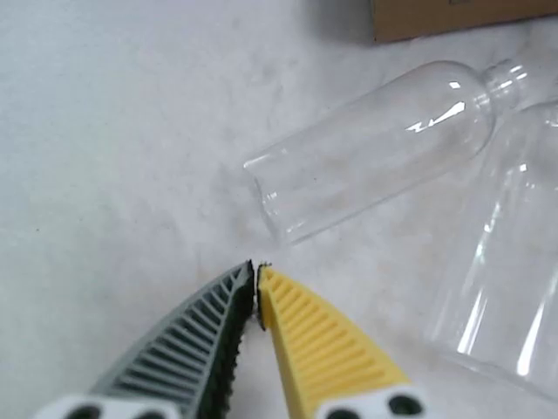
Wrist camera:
- I want to know how far pixel (316, 133) is from pixel (436, 120). Give it in cm. Just the number.
= 5
- Checking: how far is pixel (195, 243) from my camera right now? Give it in cm. Just the number.
= 18
- What's the 3D distance pixel (489, 335) to pixel (195, 243)? Give it in cm. Just the number.
= 12
- What's the distance to pixel (342, 261) from the camera position? Give it in cm. Just the number.
= 16
- hey which is further back, pixel (489, 335) or pixel (507, 26)
= pixel (507, 26)
